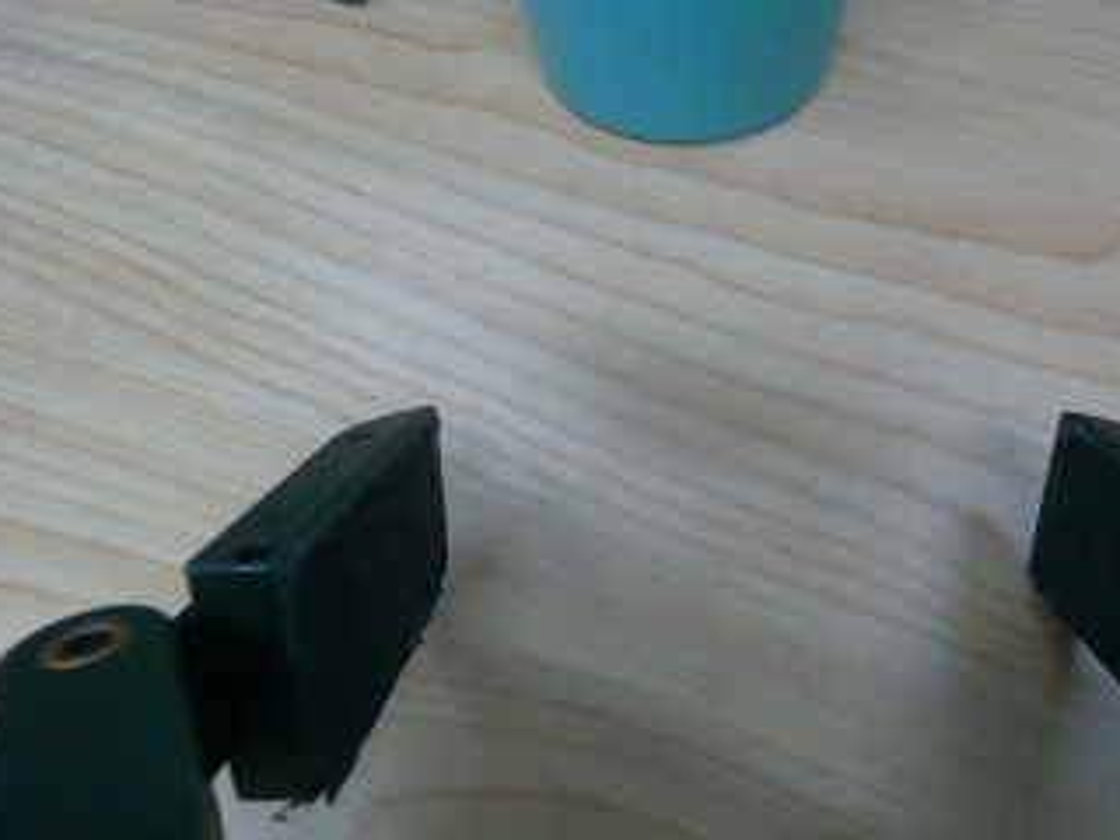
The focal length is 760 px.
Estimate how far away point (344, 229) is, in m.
0.135
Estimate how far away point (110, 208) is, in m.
0.139
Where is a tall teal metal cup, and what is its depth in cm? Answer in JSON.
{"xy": [684, 71], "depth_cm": 12.7}
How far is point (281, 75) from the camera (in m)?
0.156
